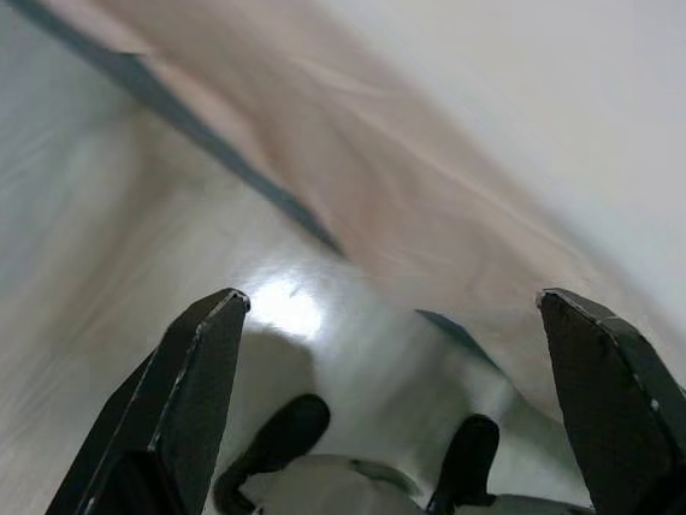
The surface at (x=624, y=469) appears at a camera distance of 7.4cm.
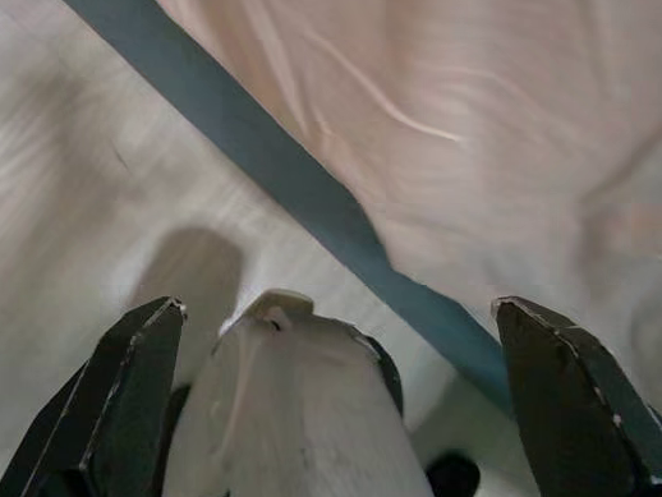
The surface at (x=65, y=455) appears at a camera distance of 6.6cm.
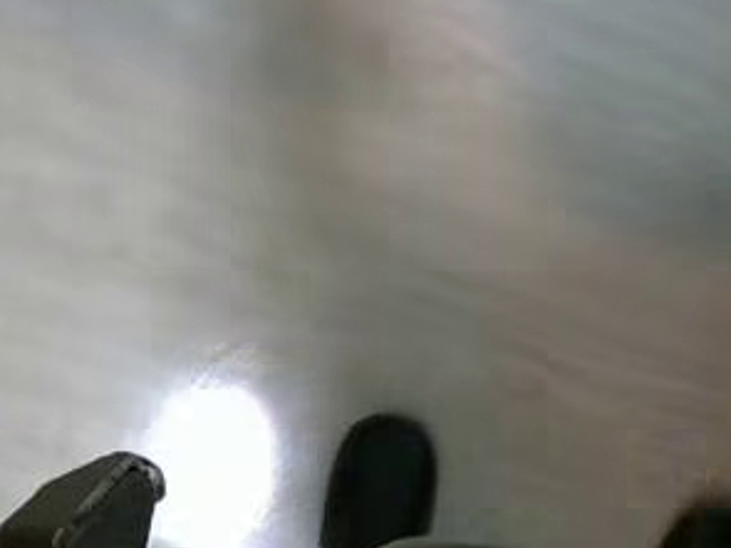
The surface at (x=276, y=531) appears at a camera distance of 64.2cm.
